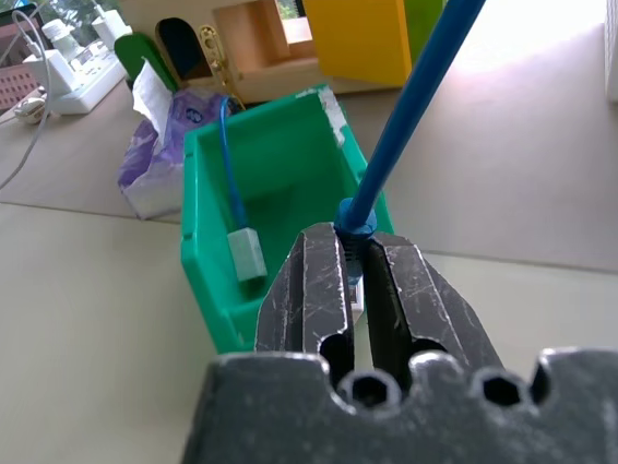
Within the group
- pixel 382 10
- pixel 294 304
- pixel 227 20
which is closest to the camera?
pixel 294 304

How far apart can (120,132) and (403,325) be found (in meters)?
0.567

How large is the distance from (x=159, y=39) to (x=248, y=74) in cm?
9.7

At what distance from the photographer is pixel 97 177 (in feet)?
1.623

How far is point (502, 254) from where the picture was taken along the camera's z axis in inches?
10.54

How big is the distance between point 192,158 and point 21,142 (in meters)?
0.482

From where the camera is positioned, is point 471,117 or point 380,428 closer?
point 380,428

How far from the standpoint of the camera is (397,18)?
333mm

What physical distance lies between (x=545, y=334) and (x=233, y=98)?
0.341 metres

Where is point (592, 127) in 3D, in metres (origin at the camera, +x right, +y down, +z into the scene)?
(0.215, -0.079, 0.318)

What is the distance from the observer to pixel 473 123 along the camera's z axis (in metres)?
0.357

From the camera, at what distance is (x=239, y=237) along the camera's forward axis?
28.6 cm

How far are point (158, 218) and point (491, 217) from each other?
290 millimetres

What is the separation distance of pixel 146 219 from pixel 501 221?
1.019 feet

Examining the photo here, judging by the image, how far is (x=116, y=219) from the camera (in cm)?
42.8

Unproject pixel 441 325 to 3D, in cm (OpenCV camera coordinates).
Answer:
(2.1, 1.5, 6.6)

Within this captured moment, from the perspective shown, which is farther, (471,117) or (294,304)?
(471,117)

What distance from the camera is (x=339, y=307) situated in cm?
6.7

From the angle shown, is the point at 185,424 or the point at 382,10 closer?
the point at 185,424

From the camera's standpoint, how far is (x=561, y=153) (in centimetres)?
30.9

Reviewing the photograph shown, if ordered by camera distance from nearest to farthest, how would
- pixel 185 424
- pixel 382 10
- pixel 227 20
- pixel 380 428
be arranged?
pixel 380 428, pixel 185 424, pixel 382 10, pixel 227 20

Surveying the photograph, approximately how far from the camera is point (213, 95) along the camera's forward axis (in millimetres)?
443

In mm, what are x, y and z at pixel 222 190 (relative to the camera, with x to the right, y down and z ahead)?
(-64, -31, 322)
